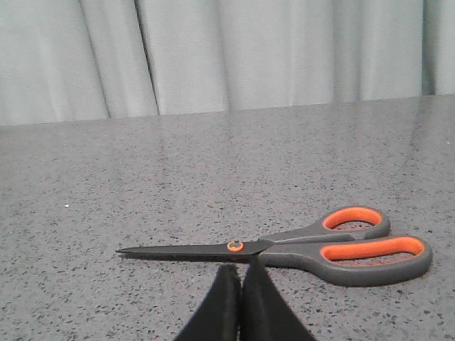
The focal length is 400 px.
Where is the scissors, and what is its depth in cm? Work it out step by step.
Pixel: (323, 248)
Opposite edges: (158, 246), (429, 246)
Size in the image = 429 - 158 = 271 px
True size: about 17.5 cm
Depth = focal length * true size / size in the image = 400 * 17.5 / 271 = 25.8 cm
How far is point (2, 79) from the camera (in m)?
0.56
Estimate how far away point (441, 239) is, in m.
0.27
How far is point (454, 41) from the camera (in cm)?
57.7
